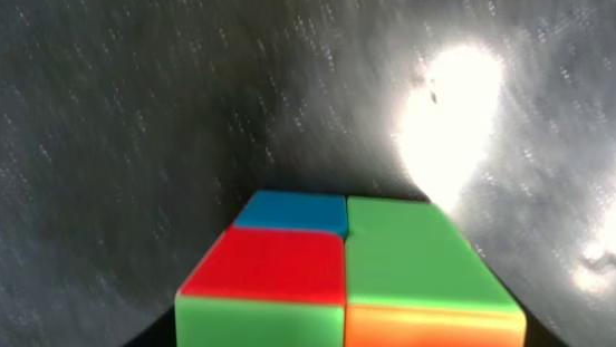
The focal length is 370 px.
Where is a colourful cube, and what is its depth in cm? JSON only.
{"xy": [278, 210], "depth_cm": 9.2}
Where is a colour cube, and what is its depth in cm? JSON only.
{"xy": [295, 292], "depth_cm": 6.2}
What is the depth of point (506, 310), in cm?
6.1
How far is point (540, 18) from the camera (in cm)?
9.5
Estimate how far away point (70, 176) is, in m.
0.104
